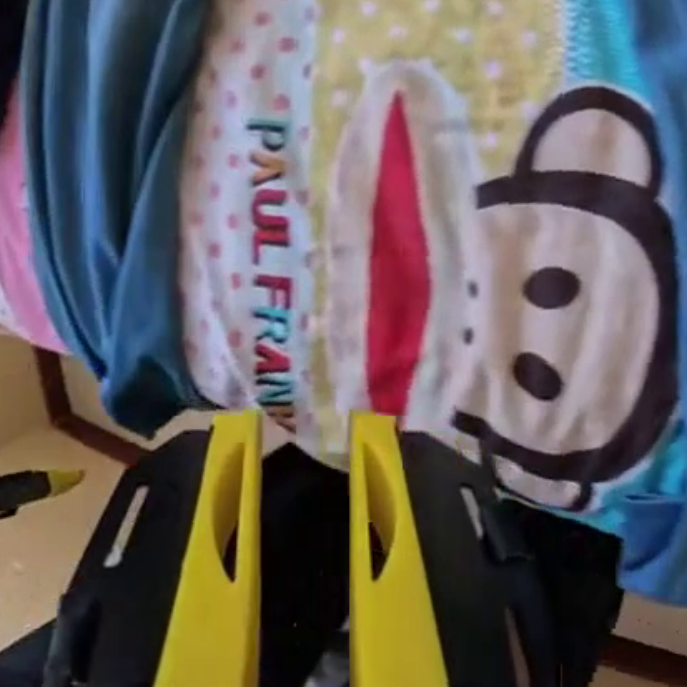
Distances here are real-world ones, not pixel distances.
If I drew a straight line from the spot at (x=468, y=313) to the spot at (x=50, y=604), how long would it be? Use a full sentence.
A string stretched from the spot at (x=468, y=313) to the spot at (x=50, y=604) would measure 106.6 centimeters.
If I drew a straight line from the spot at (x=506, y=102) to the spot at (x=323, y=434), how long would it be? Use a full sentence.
A string stretched from the spot at (x=506, y=102) to the spot at (x=323, y=434) would measure 17.6 centimeters.
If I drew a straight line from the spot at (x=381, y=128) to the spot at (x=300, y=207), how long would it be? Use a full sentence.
A string stretched from the spot at (x=381, y=128) to the spot at (x=300, y=207) would measure 4.8 centimeters.
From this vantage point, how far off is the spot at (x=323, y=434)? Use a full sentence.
Seen from the camera, the spot at (x=323, y=434) lies at a depth of 24.1 centimeters.
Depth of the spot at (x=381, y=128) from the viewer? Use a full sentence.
The spot at (x=381, y=128) has a depth from the camera of 18.3 centimeters.
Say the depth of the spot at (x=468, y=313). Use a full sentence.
Relative to the camera, the spot at (x=468, y=313) sits at a depth of 18.6 centimeters.
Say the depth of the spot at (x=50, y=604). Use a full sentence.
The z-distance from the camera to the spot at (x=50, y=604) is 77.4 centimeters.
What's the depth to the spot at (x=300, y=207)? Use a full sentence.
Along the camera's viewing axis, the spot at (x=300, y=207) is 20.3 centimeters out.
